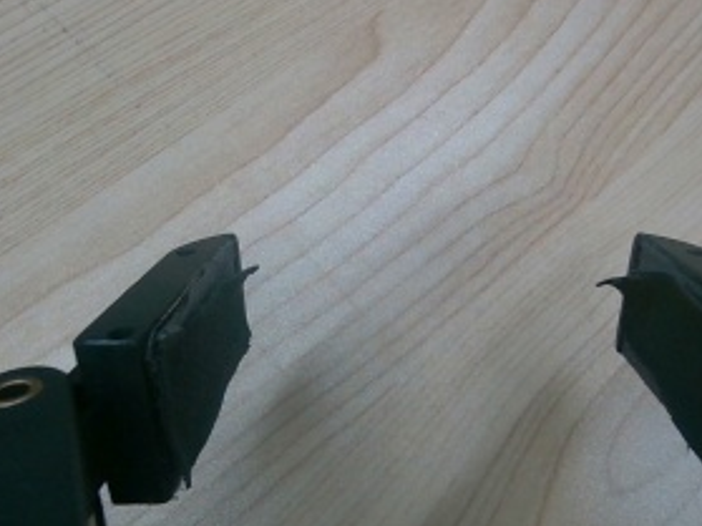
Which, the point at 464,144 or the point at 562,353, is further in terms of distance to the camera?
the point at 464,144

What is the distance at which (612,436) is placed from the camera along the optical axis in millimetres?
107

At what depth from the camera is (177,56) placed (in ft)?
0.531

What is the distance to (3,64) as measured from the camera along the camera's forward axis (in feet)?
0.538

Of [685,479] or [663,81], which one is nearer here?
[685,479]

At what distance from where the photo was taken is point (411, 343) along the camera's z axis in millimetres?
119

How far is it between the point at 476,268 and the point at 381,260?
22mm

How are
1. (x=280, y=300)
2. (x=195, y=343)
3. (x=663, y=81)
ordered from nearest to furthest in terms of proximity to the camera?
(x=195, y=343), (x=280, y=300), (x=663, y=81)

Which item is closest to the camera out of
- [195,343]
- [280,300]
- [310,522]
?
[195,343]

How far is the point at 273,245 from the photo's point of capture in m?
0.133

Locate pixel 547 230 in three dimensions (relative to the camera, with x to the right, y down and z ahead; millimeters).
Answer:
(48, -8, 129)

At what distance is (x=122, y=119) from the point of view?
0.501 feet

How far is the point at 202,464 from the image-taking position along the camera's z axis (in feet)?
0.366

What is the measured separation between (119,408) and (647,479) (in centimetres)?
9.7

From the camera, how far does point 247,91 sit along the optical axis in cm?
15.5

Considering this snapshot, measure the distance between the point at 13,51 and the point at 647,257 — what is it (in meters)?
0.177

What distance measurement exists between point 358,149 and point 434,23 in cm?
5.1

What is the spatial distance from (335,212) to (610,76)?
0.287 ft

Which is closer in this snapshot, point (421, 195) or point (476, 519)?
point (476, 519)

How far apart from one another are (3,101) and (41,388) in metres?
0.119

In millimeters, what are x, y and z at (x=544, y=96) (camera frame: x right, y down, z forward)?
(53, -46, 147)

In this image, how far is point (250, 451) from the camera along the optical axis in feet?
0.367

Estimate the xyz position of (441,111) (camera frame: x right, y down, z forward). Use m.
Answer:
(0.025, -0.041, 0.147)
